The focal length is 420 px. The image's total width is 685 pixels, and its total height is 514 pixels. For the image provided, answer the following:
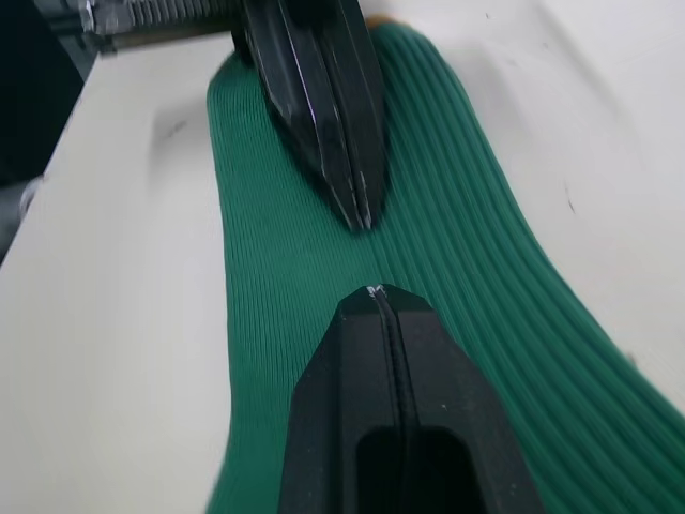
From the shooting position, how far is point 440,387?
0.06 metres

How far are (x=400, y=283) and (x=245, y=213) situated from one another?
0.05m

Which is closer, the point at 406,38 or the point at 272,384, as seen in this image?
the point at 272,384

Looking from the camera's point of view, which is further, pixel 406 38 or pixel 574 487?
pixel 406 38

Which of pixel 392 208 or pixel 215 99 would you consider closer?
pixel 392 208

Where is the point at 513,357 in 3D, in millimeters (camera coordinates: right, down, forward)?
(37, 21, 89)

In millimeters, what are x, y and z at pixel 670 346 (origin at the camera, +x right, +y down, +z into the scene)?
(75, 20, 92)

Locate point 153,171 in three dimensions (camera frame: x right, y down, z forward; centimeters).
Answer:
(-6.6, -3.0, 14.8)

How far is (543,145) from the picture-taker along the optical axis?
136 millimetres

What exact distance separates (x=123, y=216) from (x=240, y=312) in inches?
2.54

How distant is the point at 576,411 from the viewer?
0.08 metres

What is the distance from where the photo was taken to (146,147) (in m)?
0.16

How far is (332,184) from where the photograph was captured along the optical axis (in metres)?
0.10

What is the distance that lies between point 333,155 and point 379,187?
0.56 inches

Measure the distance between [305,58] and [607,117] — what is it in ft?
0.36

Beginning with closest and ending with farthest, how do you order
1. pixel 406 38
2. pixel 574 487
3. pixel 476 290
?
1. pixel 574 487
2. pixel 476 290
3. pixel 406 38

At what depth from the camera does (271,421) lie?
0.288 feet

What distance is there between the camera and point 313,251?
0.11 meters

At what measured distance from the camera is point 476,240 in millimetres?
107

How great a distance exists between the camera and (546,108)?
0.482 feet

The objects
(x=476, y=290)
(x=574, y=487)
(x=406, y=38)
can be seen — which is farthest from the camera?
(x=406, y=38)

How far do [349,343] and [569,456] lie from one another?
4.9 centimetres

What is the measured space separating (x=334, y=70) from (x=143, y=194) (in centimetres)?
7.9
